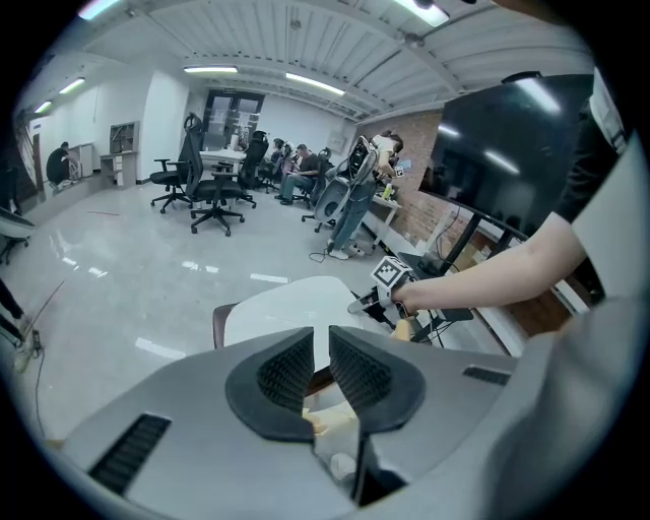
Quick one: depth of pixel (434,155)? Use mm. 777
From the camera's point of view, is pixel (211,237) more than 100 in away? No.
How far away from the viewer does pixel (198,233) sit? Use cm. 131.8
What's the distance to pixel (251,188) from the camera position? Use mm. 1975
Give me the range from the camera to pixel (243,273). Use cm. 111.9
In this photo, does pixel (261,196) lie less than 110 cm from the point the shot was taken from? No.
